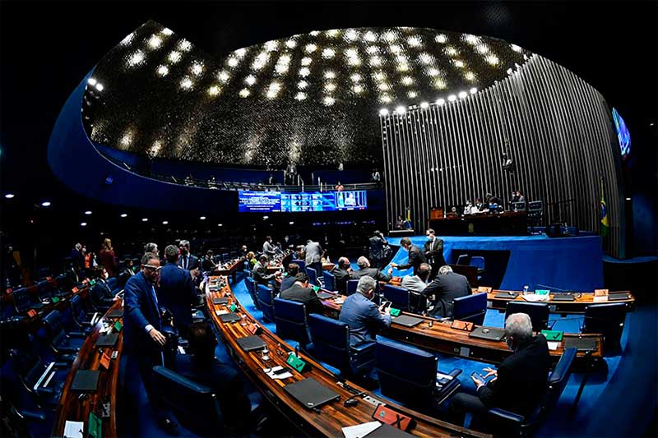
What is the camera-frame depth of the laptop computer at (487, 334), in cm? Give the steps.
Edge pixels: (470, 332), (504, 337)
Actual span across the line of sight ~ 35.2 cm
Apparent span = sqrt((504 - 470)**2 + (337 - 332)**2) = 34 px
Focal length ~ 330 px
Distance = focal length * actual span / apparent span = 330 * 35.2 / 34 = 341.6 cm
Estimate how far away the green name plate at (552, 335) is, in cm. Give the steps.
Edge pixels: (540, 332), (563, 334)
Actual span across the line of sight ~ 22.2 cm
Apparent span = sqrt((563 - 540)**2 + (334 - 332)**2) = 23 px
Distance = focal length * actual span / apparent span = 330 * 22.2 / 23 = 318.5 cm
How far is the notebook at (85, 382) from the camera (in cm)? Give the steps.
Edge pixels: (72, 381), (98, 381)
Actual span across the line of sight ~ 20.6 cm
Apparent span = 98 - 72 = 26 px
Distance = focal length * actual span / apparent span = 330 * 20.6 / 26 = 261.5 cm
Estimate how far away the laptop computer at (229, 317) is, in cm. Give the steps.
Edge pixels: (220, 319), (240, 317)
Actual span across the line of sight ~ 25.9 cm
Apparent span = sqrt((240 - 220)**2 + (319 - 317)**2) = 20 px
Distance = focal length * actual span / apparent span = 330 * 25.9 / 20 = 427.4 cm
